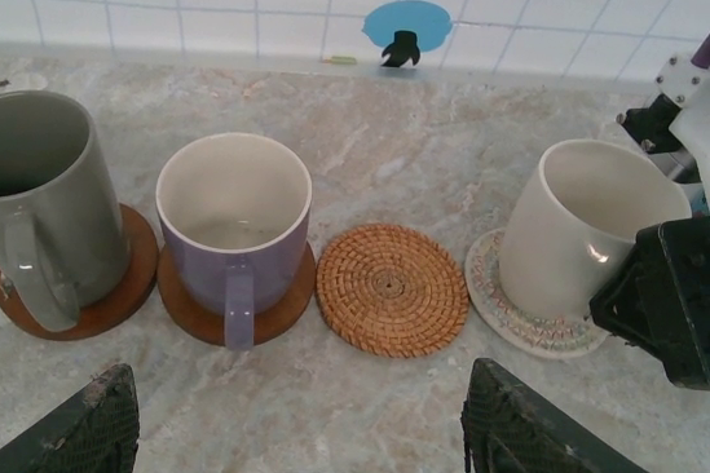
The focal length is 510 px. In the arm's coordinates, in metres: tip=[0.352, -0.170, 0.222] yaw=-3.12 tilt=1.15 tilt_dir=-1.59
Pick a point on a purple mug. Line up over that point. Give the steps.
Purple mug: pixel (234, 219)
Spot straight below the gripper: below the picture
Offset right in the picture ≈ -0.028 m
Offset up in the picture ≈ 0.187 m
Picture right, in the arm's axes = (cos(yaw), sin(yaw)) = (cos(-3.12), sin(-3.12)) = (-1.000, -0.022)
Picture up, in the arm's axes = (-sin(yaw), cos(yaw)) = (0.022, -1.000)
Move = offset right * picture right + offset up * picture up = -0.028 * (-1.000, -0.022) + 0.187 * (0.022, -1.000) = (0.032, -0.186) m
New position = tip + move = (0.352, -0.170) + (0.032, -0.186) = (0.384, -0.356) m
Length of the move = sqrt(0.032^2 + (-0.186)^2) = 0.189 m
Lined up before moving (within 0.02 m)? 0.189 >= 0.02, so no
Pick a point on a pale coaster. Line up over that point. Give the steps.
Pale coaster: pixel (529, 335)
Spot straight below the gripper: below the picture
Offset right in the picture ≈ 0.171 m
Offset up in the picture ≈ 0.112 m
Picture right, in the arm's axes = (cos(yaw), sin(yaw)) = (cos(-3.12), sin(-3.12)) = (-1.000, -0.022)
Picture up, in the arm's axes = (-sin(yaw), cos(yaw)) = (0.022, -1.000)
Move = offset right * picture right + offset up * picture up = 0.171 * (-1.000, -0.022) + 0.112 * (0.022, -1.000) = (-0.169, -0.116) m
New position = tip + move = (0.352, -0.170) + (-0.169, -0.116) = (0.183, -0.286) m
Length of the move = sqrt((-0.169)^2 + (-0.116)^2) = 0.205 m
Lined up before moving (within 0.02 m)? 0.205 >= 0.02, so no
